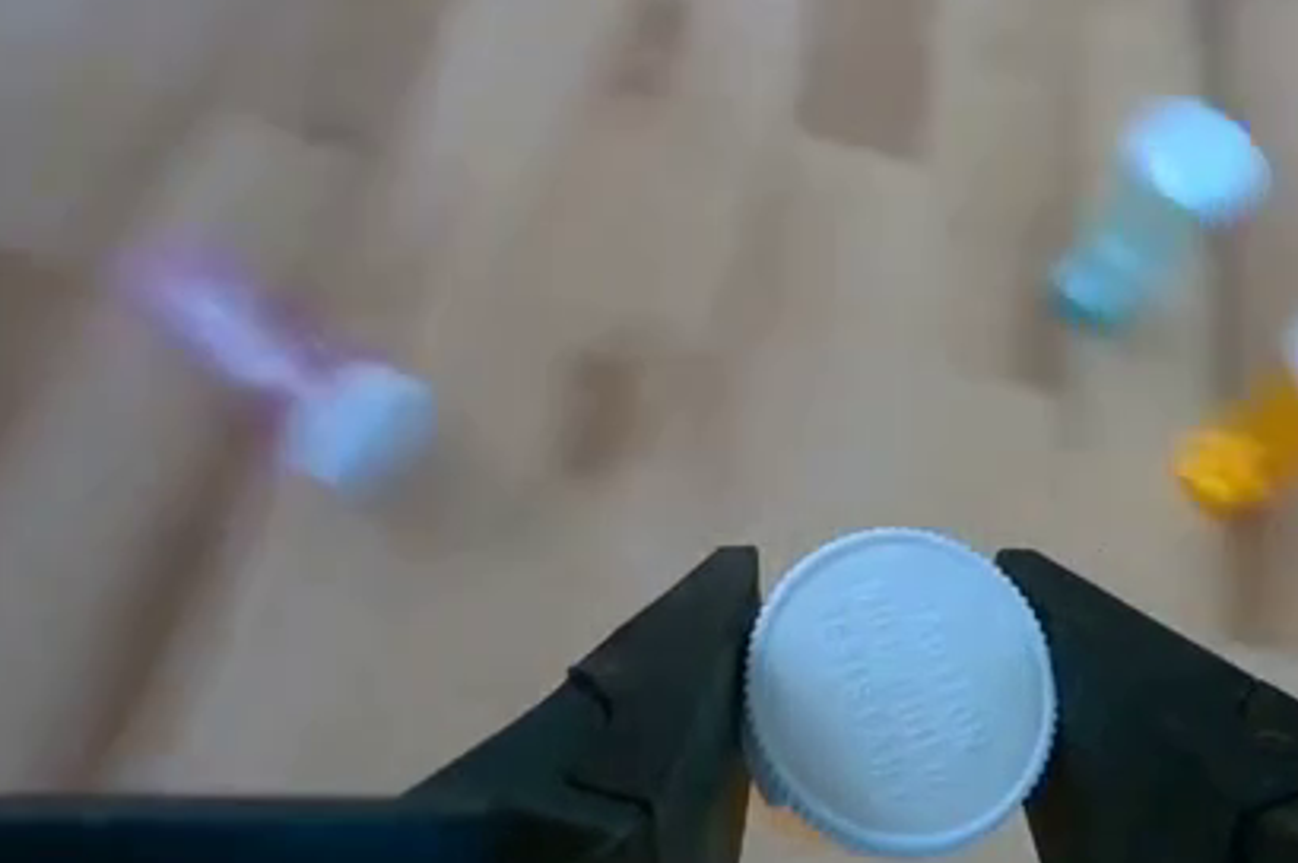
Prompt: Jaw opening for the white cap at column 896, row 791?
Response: around 2.5 centimetres

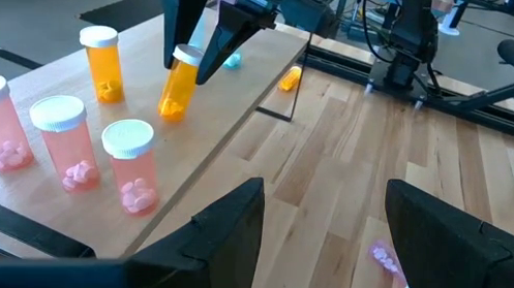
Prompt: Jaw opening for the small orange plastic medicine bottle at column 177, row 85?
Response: around 2.3 centimetres

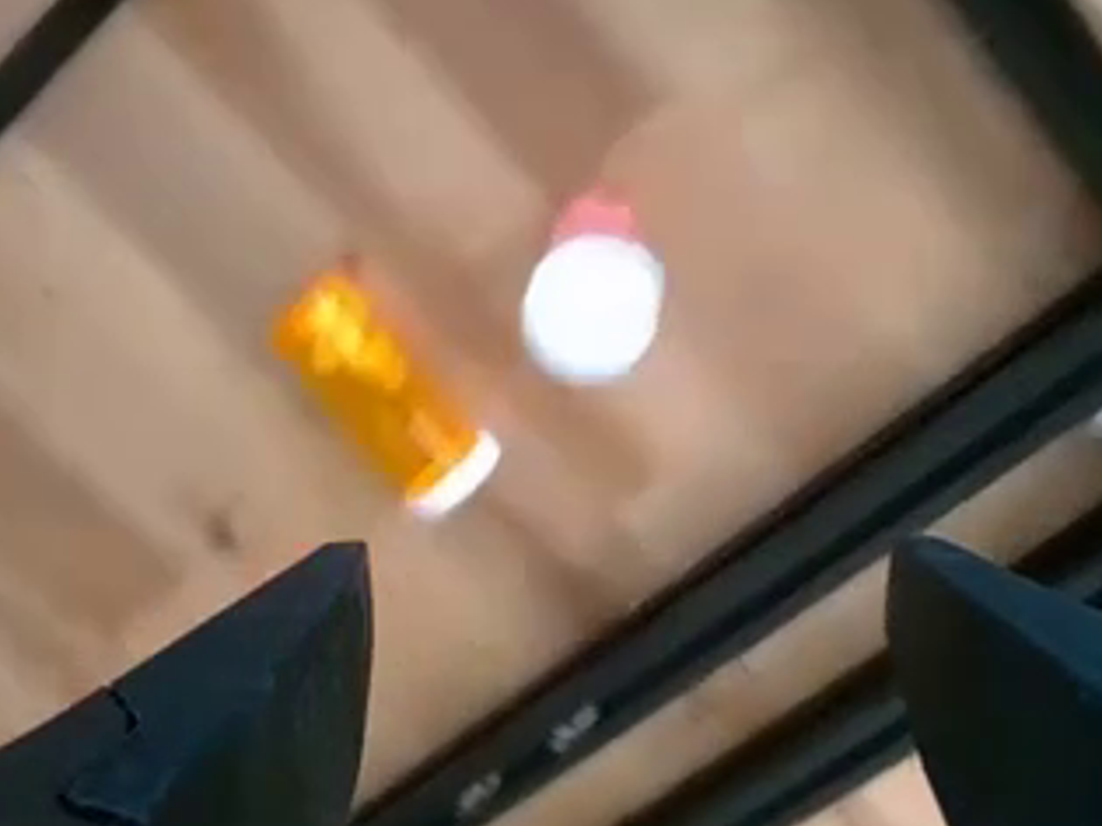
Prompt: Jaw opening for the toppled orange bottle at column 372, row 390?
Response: around 3.0 centimetres

